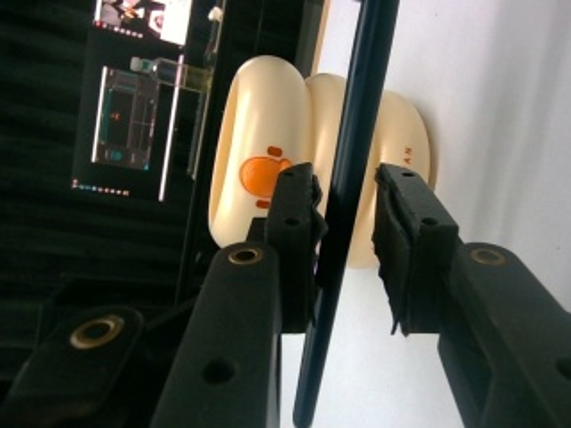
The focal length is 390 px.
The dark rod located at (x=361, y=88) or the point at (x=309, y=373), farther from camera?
The point at (x=309, y=373) is the more distant one.
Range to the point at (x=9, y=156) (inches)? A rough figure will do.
Looks like 72 inches.
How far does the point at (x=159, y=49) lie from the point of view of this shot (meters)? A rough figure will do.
The depth is 1.61 meters.
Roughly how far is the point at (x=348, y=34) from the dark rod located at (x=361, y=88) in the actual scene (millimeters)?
Around 291 millimeters, point to point.
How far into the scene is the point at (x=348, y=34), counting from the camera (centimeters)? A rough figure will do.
Somewhere near 33 centimeters.
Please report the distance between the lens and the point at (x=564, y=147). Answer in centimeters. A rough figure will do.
Approximately 12 centimeters.
